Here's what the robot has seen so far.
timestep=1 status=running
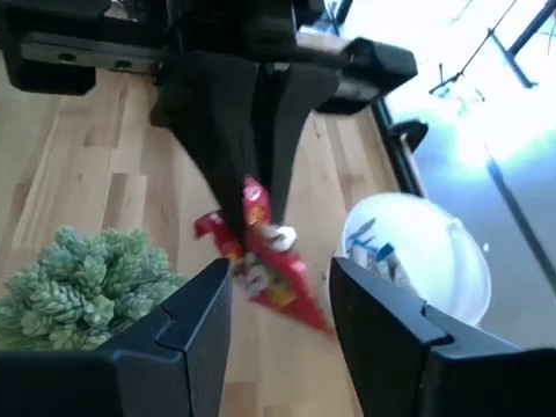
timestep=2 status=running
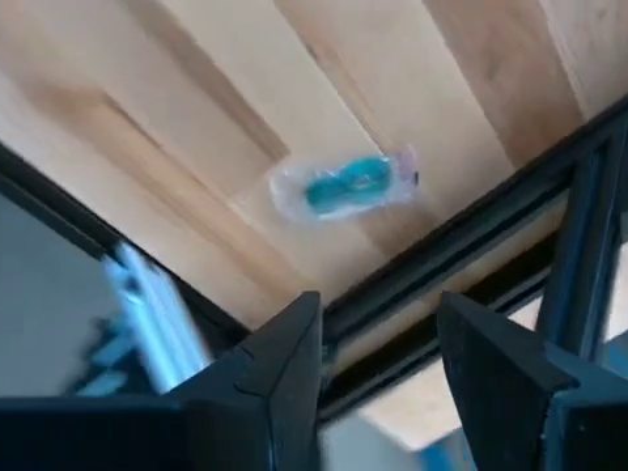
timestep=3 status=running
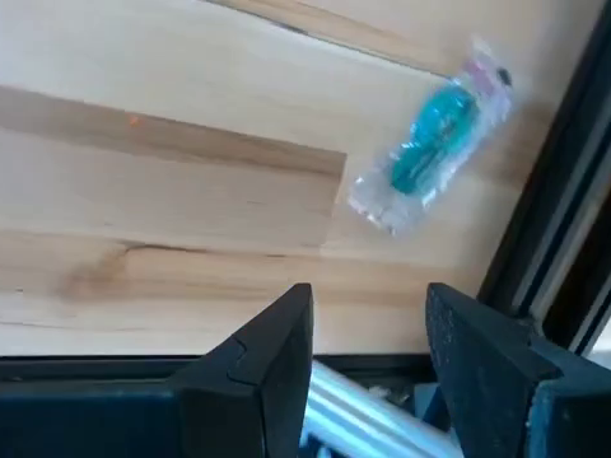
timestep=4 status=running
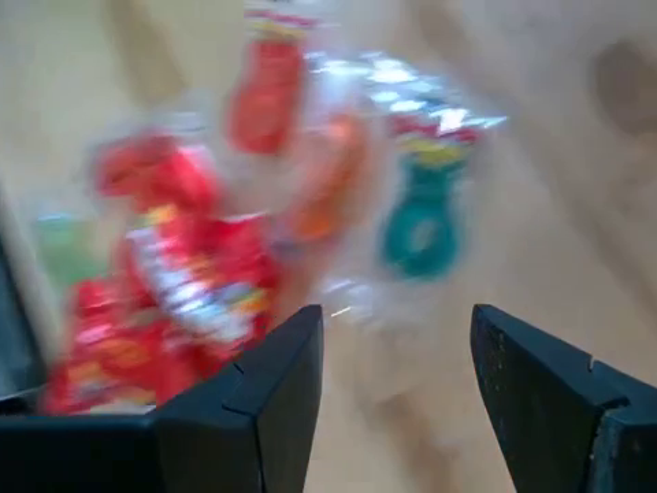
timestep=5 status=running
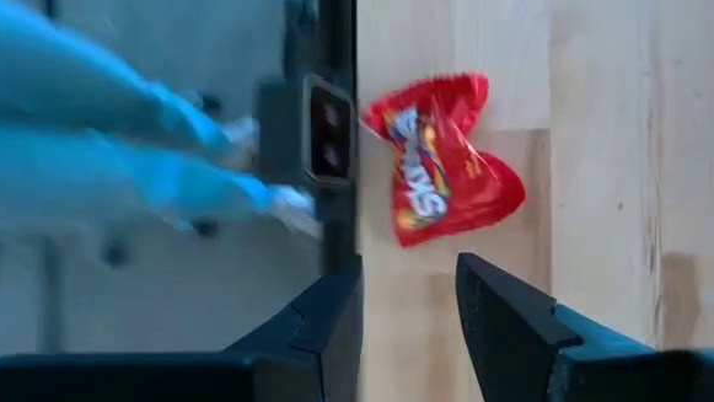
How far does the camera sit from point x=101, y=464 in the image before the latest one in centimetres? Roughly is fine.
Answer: 4 cm
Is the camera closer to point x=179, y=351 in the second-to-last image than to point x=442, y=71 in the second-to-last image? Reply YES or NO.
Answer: NO
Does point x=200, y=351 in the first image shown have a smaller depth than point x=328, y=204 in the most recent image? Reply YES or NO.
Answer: YES
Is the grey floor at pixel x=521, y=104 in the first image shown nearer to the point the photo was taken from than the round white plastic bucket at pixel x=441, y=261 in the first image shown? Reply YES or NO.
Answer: NO
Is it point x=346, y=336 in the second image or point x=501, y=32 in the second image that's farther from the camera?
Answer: point x=346, y=336 in the second image
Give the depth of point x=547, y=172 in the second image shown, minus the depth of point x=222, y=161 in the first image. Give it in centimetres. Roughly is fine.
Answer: 6 cm
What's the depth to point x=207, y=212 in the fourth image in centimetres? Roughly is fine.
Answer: 16 cm
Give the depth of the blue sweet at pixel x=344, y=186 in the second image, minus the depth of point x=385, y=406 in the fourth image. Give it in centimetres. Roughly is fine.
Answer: 8 cm
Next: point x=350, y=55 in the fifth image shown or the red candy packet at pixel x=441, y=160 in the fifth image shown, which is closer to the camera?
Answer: the red candy packet at pixel x=441, y=160 in the fifth image shown
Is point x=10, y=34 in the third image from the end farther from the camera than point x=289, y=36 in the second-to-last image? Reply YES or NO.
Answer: NO
